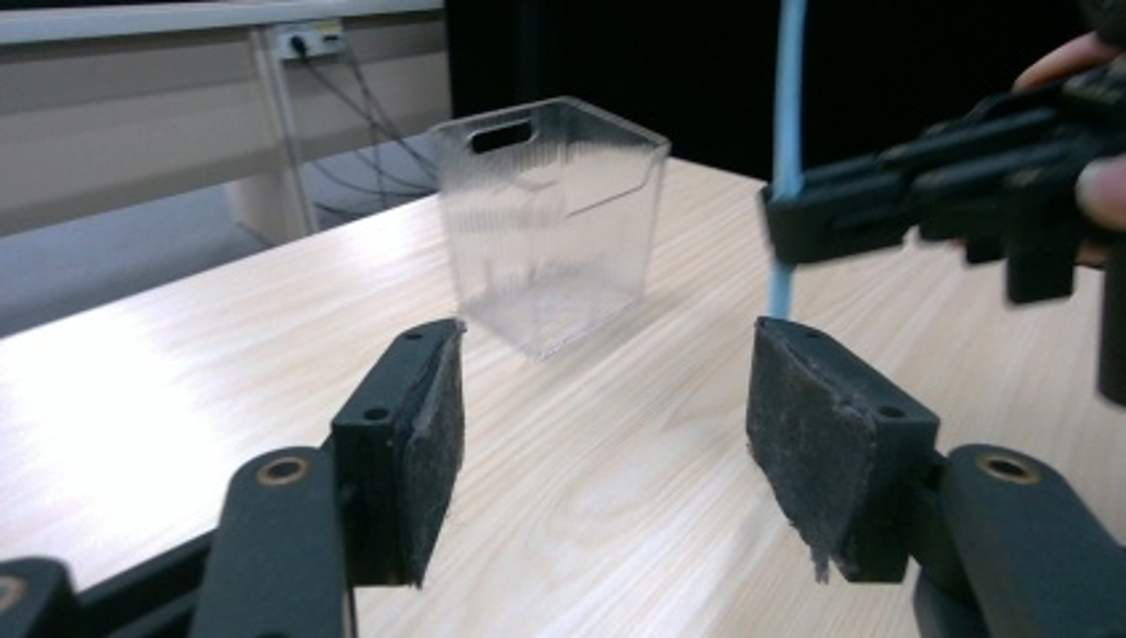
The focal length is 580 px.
> From where this photo was taken, how far away is the container seen at (x=548, y=166), in inches?
15.1
> how wide the container seen at (x=548, y=166) is, in inches?
4.8
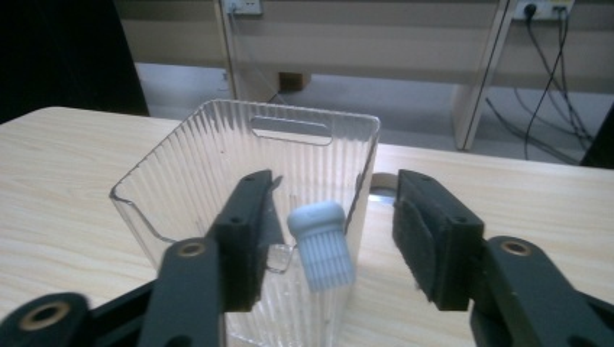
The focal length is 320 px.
> From where this photo was taken, how far away is the container seen at (x=239, y=138), in inches?
8.1
